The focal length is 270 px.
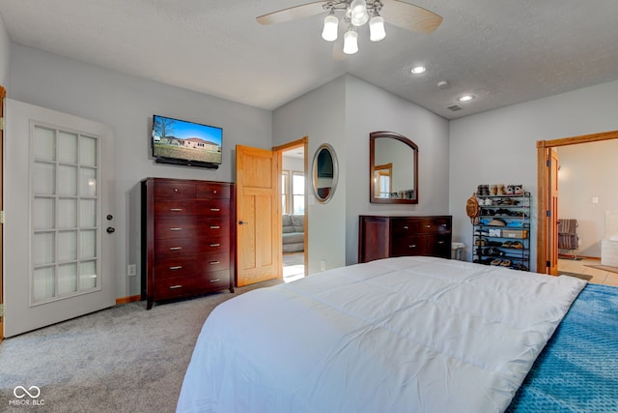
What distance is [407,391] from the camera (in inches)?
22.6

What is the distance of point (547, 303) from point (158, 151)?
366 cm

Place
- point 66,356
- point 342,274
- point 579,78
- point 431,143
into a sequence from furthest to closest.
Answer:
point 431,143 > point 579,78 > point 66,356 > point 342,274

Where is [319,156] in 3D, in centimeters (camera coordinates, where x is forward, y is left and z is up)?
(356, -13, 66)

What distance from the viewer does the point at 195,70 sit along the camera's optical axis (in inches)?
122

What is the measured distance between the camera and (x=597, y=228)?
5660 mm

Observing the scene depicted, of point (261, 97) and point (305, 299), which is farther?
point (261, 97)

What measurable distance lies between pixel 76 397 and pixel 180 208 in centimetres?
184

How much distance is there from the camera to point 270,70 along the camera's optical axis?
309cm

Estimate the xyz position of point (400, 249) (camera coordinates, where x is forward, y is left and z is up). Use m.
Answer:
(3.05, -1.02, -0.48)

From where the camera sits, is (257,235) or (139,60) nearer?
(139,60)

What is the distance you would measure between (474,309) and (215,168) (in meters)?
3.58

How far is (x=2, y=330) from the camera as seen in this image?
222cm

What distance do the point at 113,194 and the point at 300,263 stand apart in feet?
10.7

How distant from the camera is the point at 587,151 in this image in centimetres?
576

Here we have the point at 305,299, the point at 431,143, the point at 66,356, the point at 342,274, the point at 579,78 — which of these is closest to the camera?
the point at 305,299

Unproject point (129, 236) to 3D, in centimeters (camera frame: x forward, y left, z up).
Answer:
(321, 211, -35)

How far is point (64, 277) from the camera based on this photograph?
8.73 feet

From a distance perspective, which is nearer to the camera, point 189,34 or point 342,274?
point 342,274

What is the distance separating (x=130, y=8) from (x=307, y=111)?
2.10 m

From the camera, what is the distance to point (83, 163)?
2.80m

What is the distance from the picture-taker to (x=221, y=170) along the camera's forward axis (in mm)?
3930

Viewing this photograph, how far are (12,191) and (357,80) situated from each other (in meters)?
3.54
